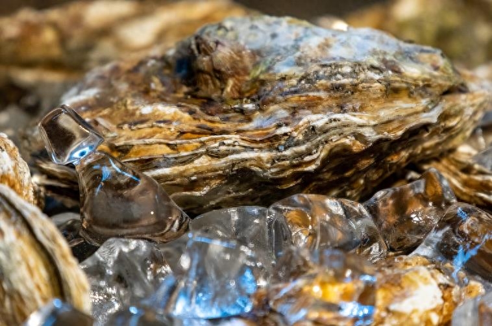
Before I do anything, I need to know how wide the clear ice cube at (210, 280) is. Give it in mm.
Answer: 22 mm
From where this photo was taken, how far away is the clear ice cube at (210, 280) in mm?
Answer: 163 mm
